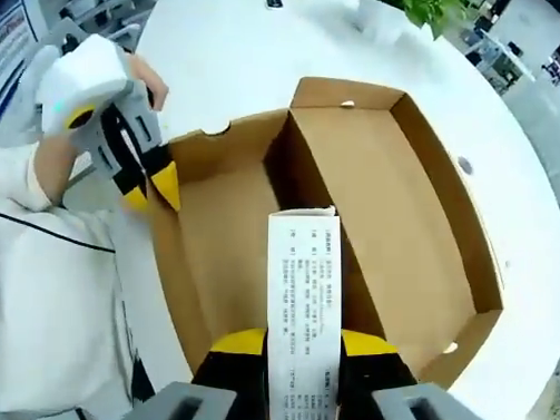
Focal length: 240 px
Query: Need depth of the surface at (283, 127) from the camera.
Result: 24.8 cm
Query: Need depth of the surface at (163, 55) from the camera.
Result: 40.6 cm
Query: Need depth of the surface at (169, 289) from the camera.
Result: 17.2 cm
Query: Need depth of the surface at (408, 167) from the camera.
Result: 24.0 cm
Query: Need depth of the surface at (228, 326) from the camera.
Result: 23.0 cm
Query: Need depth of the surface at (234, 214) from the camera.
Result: 27.8 cm
